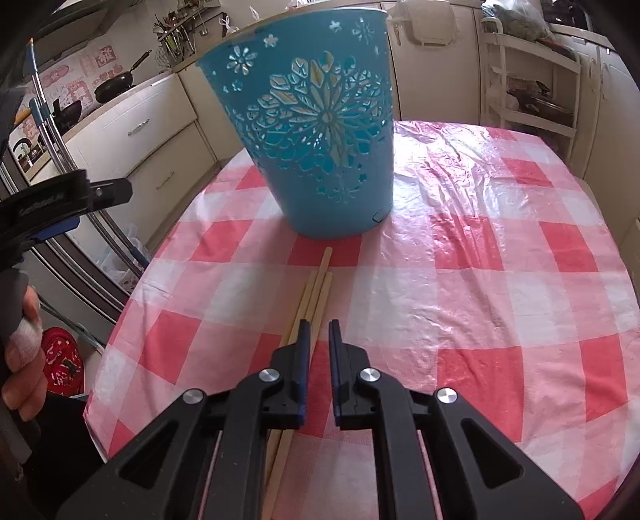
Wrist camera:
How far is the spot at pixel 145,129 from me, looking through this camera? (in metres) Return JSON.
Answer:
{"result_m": 0.813}
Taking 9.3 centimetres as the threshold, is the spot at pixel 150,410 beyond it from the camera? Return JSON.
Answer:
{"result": true}
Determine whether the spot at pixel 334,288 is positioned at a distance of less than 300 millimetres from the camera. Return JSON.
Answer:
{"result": true}
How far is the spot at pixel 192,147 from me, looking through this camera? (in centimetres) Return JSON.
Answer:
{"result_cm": 116.0}
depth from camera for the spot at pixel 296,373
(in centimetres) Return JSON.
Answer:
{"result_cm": 8.1}
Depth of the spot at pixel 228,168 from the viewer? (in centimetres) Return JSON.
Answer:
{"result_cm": 33.3}
